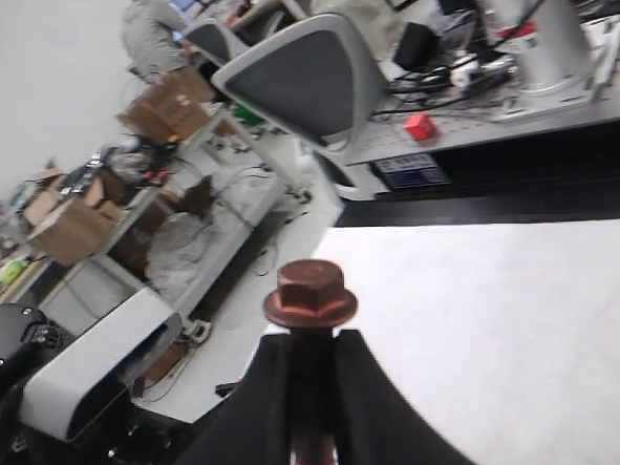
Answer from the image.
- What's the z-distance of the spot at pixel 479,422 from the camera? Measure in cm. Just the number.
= 46.2
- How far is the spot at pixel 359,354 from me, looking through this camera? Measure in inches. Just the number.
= 4.1
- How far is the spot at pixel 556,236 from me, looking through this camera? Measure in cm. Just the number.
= 52.4
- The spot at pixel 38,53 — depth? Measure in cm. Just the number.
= 317.3
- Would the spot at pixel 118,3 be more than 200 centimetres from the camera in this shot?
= yes
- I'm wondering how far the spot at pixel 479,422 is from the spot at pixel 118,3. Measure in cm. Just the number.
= 368.4
